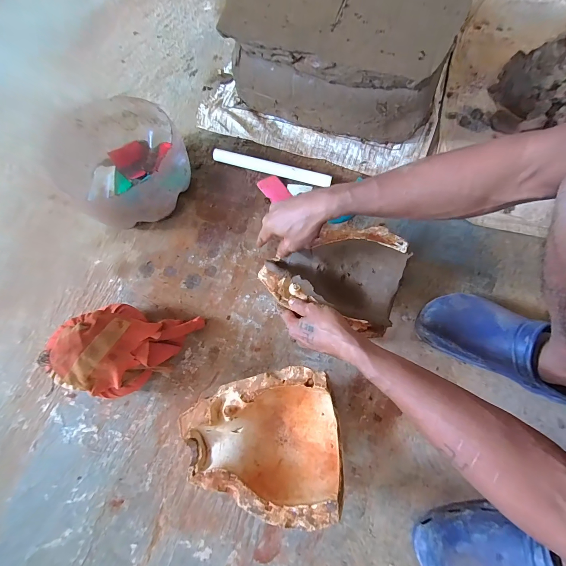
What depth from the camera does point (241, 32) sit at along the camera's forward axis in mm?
541

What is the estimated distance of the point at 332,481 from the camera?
40.0 centimetres

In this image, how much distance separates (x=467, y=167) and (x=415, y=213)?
0.071m

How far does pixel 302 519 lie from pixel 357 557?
0.145 meters

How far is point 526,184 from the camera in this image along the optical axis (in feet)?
1.019

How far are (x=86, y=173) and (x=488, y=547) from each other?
3.073 ft

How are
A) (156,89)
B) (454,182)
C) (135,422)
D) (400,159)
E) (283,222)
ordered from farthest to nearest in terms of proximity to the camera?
(156,89), (400,159), (135,422), (283,222), (454,182)

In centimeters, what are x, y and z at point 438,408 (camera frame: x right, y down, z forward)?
(16.3, 13.1, 30.8)

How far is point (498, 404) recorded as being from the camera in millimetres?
484

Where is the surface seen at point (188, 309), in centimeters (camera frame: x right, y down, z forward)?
(-17.9, 5.0, 55.7)

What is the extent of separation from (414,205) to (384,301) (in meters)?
0.185

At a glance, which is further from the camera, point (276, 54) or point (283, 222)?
point (276, 54)

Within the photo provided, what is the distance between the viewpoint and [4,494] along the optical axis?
18.40 inches

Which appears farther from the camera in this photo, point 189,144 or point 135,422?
point 189,144

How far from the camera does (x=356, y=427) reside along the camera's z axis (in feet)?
1.582

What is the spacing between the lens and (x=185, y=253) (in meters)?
0.592

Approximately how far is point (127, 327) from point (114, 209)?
0.213m

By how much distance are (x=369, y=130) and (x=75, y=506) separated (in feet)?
2.791

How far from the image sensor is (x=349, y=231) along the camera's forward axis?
515mm

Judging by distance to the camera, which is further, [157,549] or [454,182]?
[157,549]

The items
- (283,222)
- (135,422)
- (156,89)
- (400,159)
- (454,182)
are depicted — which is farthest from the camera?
(156,89)

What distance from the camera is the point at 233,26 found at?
0.542 metres

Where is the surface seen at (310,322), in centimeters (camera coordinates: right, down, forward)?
(3.7, 5.5, 40.8)
